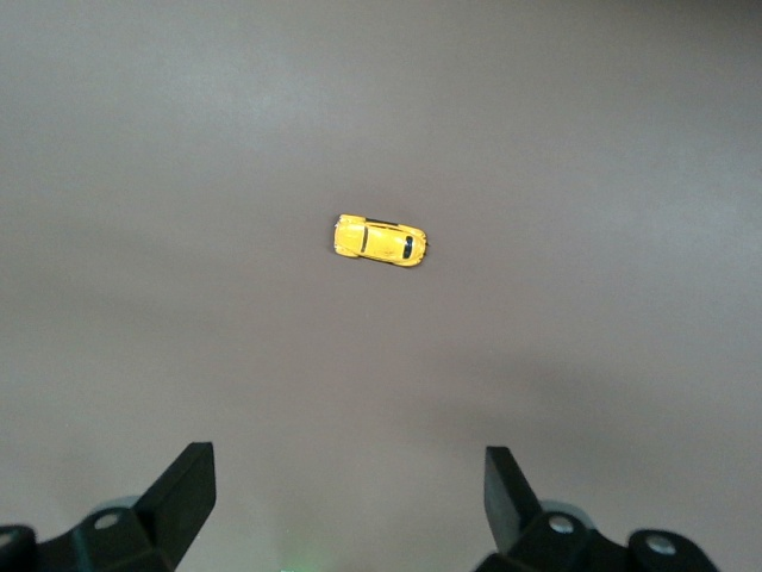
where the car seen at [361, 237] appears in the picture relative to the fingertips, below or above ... above
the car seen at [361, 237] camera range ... 0.529 metres
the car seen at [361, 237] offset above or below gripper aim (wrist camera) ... 0.074 metres up
